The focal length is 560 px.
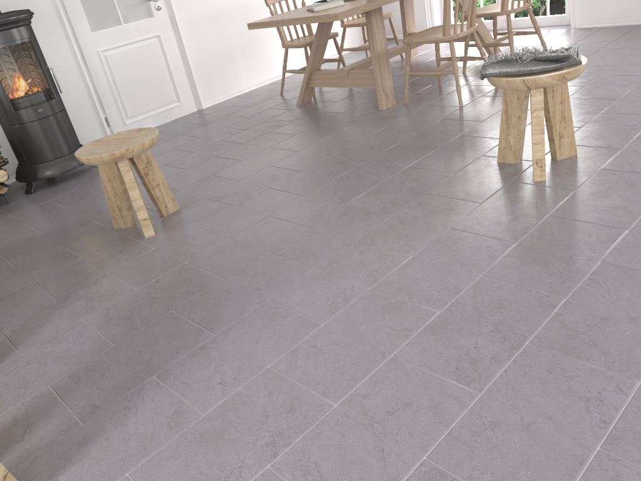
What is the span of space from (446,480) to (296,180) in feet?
7.12

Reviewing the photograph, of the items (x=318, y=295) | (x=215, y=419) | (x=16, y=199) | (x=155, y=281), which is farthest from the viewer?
(x=16, y=199)

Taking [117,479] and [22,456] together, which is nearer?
[117,479]

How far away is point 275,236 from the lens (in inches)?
102

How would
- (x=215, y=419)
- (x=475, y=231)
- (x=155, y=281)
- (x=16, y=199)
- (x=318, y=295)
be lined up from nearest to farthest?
(x=215, y=419)
(x=318, y=295)
(x=475, y=231)
(x=155, y=281)
(x=16, y=199)

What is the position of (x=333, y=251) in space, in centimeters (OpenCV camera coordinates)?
(6, 5, 235)

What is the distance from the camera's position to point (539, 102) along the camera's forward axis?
7.98 feet

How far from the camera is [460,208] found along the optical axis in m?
2.47

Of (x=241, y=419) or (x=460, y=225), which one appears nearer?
(x=241, y=419)

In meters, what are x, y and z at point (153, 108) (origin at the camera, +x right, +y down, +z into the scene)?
(-1.55, -1.23, 5.16)

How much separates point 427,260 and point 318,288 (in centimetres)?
43

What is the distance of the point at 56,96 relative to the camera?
406 cm

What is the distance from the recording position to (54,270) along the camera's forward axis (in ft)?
9.05

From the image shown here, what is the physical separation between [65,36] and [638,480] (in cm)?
484

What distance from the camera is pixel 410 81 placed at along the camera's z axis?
475 cm

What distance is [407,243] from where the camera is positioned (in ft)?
7.48

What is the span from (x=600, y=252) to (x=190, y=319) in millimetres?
1506

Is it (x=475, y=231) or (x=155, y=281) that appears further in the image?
(x=155, y=281)

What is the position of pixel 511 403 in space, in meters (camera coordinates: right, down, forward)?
(0.49, 0.42, 1.43)

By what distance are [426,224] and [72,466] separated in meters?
1.59

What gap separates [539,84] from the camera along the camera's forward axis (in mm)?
2344

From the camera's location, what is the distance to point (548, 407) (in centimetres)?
140

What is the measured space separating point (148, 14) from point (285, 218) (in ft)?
10.6
